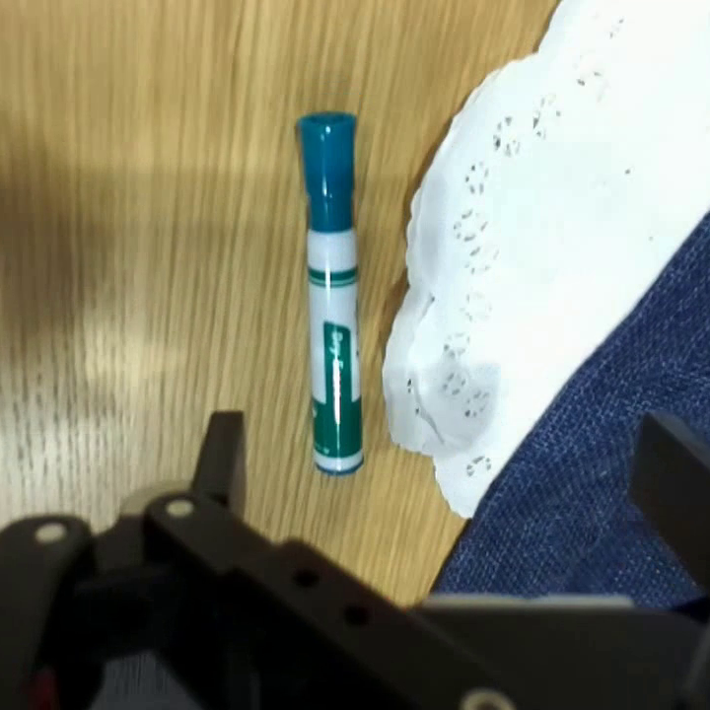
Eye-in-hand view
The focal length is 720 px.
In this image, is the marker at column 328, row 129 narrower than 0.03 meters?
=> yes
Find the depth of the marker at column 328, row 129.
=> ~208 millimeters
